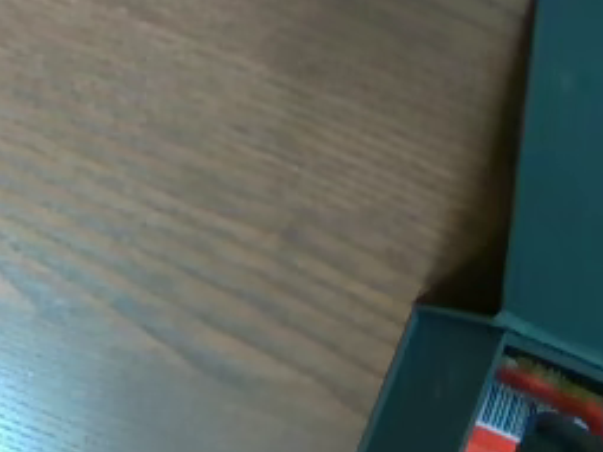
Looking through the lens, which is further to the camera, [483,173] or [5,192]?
[483,173]

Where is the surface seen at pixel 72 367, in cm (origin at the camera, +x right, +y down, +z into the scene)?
(-10.3, 6.4, 33.4)

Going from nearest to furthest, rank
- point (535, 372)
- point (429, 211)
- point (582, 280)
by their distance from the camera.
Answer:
point (582, 280) < point (535, 372) < point (429, 211)

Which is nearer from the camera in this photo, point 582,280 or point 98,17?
point 582,280

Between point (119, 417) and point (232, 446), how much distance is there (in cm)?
5.2

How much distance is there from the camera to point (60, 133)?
1.097 ft

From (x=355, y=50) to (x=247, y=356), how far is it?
0.486 feet

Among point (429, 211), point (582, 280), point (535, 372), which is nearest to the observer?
point (582, 280)

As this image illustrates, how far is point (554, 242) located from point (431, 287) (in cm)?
7.0

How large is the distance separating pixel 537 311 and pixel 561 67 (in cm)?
12.3

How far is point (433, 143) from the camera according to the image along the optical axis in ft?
1.210

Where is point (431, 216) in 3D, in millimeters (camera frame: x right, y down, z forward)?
(57, -5, 368)

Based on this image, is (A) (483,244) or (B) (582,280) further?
(A) (483,244)

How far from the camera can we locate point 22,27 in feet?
1.088

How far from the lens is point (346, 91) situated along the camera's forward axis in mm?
361

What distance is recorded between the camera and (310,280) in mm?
356

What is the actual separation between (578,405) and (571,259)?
2.40 inches

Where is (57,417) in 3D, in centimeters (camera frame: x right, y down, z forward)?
(-10.8, 8.6, 33.3)

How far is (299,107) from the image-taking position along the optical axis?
357 mm

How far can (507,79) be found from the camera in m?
0.377

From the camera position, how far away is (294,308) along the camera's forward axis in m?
0.355

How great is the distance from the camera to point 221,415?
13.67 inches

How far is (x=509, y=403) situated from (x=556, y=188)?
3.37 inches
